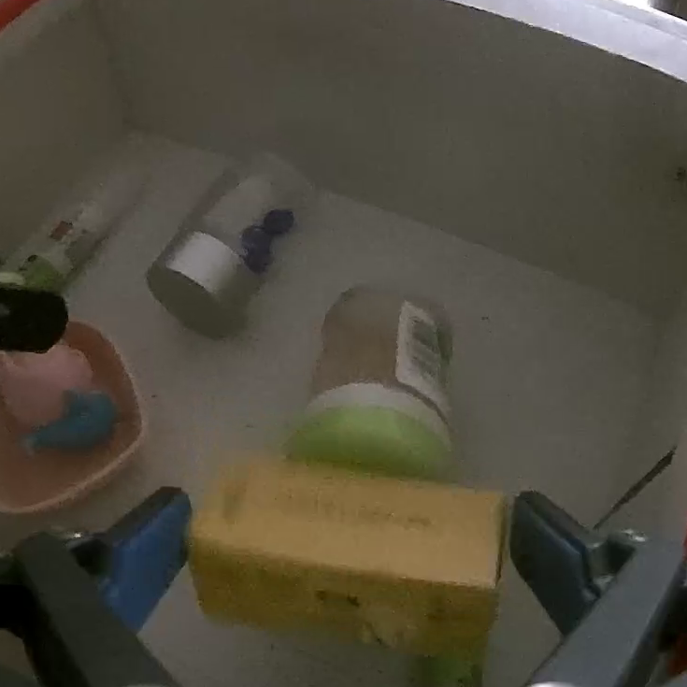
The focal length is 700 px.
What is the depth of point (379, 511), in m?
0.134
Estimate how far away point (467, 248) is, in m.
0.290
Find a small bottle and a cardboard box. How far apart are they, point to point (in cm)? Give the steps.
Small bottle: at (380, 408), depth ≈ 18.0 cm
Cardboard box: at (396, 565), depth ≈ 12.2 cm
Difference in the image plane ≈ 2.3 cm
Depth difference = 18.0 − 12.2 = 5.8 cm
Total distance = √(difference in the image plane² + depth difference²) = √(2.3² + 5.8²) = 6.2 cm
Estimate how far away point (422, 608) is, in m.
0.123
